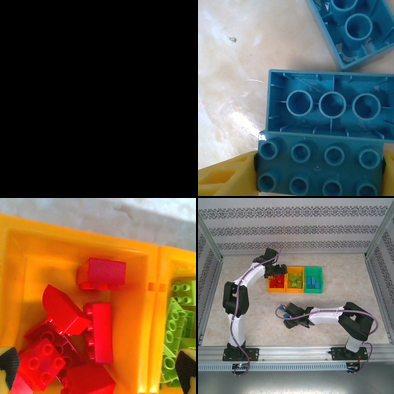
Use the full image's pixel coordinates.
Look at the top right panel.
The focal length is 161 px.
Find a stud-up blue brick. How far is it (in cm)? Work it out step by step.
Location: (319, 163)
Endpoints: (258, 161), (381, 168)
Span in the image = √((381 − 258)² + (168 − 161)²) = 123 px
Actual span ≈ 6.2 cm
Distance from the camera = focal length × actual span ÷ span in the image = 161 × 6.2 ÷ 123 = 8.1 cm
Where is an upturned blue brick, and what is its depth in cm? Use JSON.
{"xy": [335, 106], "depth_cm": 8.7}
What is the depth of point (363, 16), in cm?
7.5
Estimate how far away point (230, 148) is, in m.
0.105
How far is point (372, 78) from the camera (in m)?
0.081
